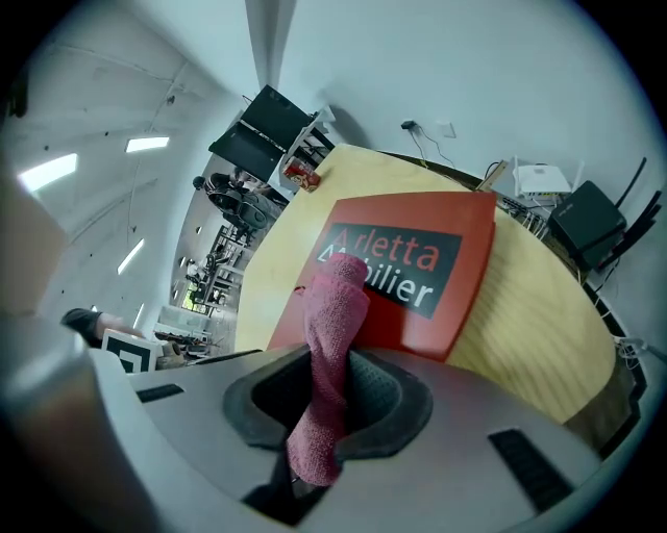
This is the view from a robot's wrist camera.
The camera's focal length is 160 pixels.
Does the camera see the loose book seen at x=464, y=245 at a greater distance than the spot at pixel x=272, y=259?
No
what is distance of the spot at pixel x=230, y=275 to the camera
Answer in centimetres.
Around 400.7 centimetres.
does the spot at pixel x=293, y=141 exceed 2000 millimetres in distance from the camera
No
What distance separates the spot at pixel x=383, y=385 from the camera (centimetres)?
It's 6.1 centimetres away.
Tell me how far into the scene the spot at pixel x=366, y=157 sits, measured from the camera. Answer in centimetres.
That's 25.6 centimetres.
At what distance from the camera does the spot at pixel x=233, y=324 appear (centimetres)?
Its depth is about 289.4 centimetres.
